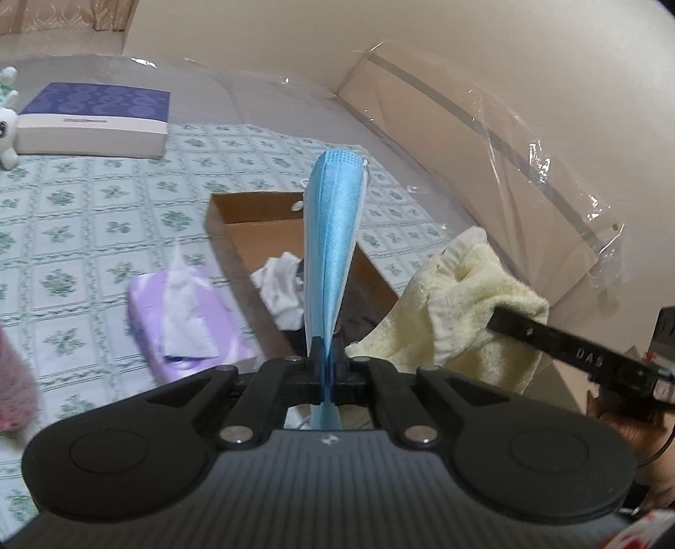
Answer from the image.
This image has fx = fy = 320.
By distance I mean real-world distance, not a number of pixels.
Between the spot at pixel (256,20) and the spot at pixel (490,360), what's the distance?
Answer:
1.522 metres
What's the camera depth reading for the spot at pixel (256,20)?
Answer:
1.061 metres
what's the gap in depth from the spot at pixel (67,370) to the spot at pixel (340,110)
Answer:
1.166 metres
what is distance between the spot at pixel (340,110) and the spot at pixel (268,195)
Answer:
1.116 metres
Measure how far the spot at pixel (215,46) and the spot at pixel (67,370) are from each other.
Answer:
1.395 metres
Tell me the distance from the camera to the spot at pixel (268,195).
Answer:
0.504 metres
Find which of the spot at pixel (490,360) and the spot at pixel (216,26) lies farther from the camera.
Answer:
The spot at pixel (216,26)
